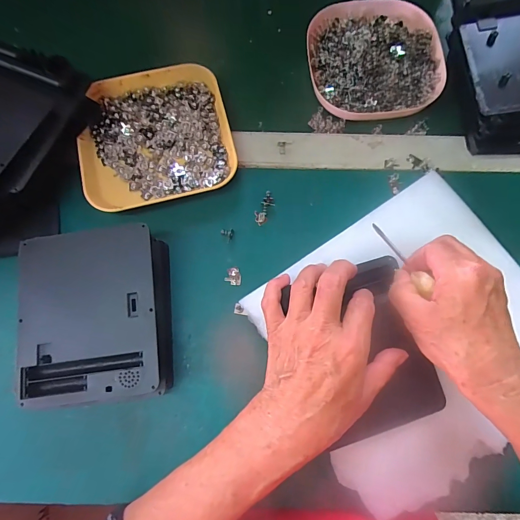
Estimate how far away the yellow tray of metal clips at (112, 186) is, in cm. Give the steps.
Edges: (78, 154), (228, 121)
True size ~ 15.5 cm
Size in the image = sqrt((228 - 78)**2 + (154 - 121)**2) = 154 px
Focal length ~ 350 px
Depth = focal length * true size / size in the image = 350 * 15.5 / 154 = 35.2 cm
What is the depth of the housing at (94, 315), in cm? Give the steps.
Edges: (94, 228), (94, 402)
True size ~ 14.7 cm
Size in the image = 402 - 228 = 174 px
Depth = focal length * true size / size in the image = 350 * 14.7 / 174 = 29.6 cm
